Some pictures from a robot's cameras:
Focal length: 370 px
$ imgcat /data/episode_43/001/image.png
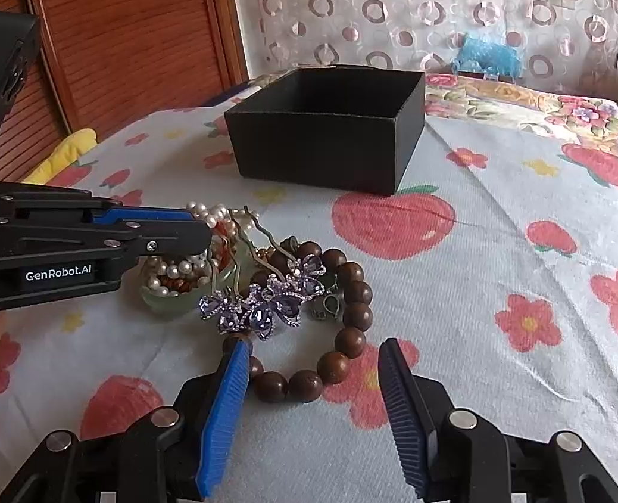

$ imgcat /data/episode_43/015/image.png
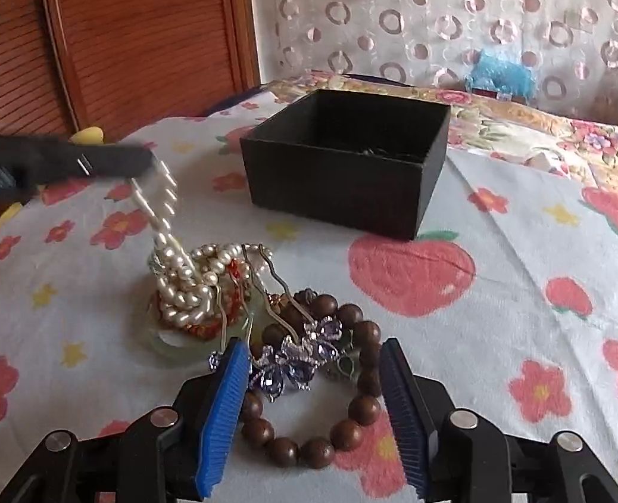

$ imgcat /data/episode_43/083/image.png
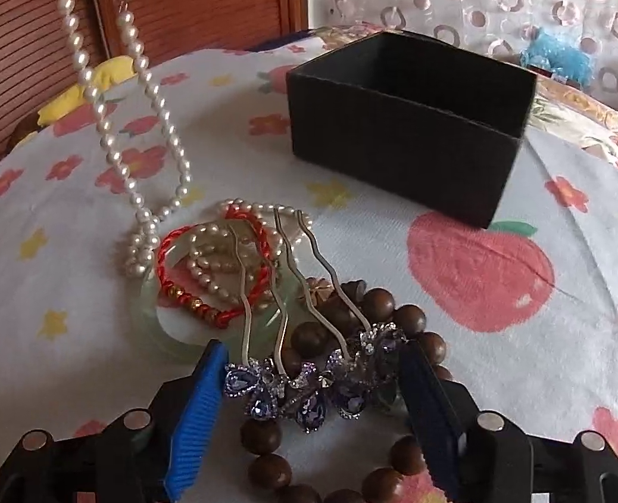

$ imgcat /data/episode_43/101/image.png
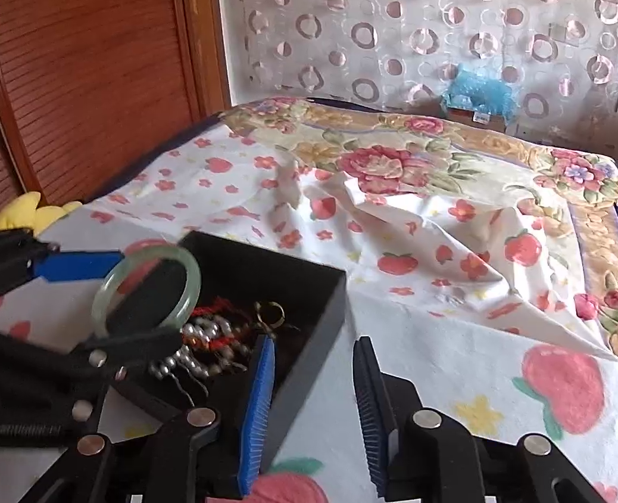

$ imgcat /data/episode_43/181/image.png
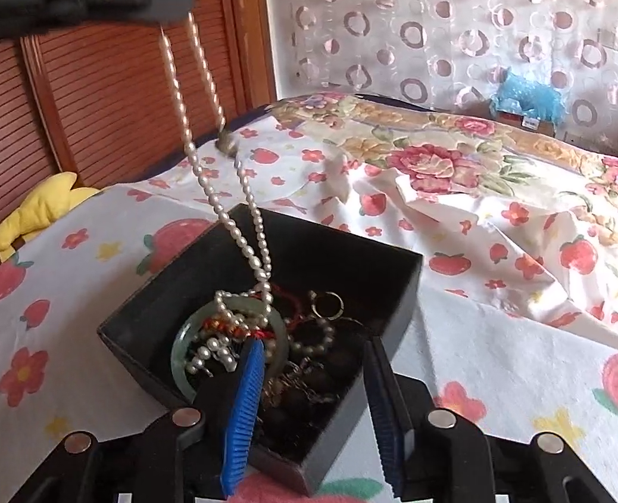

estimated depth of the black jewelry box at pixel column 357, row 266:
21.1 cm
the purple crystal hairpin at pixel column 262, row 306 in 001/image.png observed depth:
16.6 cm
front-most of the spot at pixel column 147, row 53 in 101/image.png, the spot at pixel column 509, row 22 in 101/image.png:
the spot at pixel column 147, row 53 in 101/image.png
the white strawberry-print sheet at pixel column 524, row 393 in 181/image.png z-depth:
17.4 cm
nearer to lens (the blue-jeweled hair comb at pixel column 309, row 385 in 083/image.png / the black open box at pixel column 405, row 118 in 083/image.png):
the blue-jeweled hair comb
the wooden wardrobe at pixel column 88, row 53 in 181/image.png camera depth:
69.6 cm
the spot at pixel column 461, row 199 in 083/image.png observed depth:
17.4 cm
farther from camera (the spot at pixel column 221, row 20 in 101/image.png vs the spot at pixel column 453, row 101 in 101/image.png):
the spot at pixel column 221, row 20 in 101/image.png
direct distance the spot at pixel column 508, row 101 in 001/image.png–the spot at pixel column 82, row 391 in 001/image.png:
135.9 cm
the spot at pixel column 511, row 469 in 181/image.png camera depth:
6.0 cm
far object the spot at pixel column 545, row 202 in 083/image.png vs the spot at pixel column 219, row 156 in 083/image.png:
the spot at pixel column 219, row 156 in 083/image.png
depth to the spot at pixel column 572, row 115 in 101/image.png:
143.9 cm
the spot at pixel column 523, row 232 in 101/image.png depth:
59.4 cm
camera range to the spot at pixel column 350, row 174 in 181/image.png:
87.1 cm
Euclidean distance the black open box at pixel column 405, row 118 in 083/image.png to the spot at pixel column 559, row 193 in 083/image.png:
12.7 cm
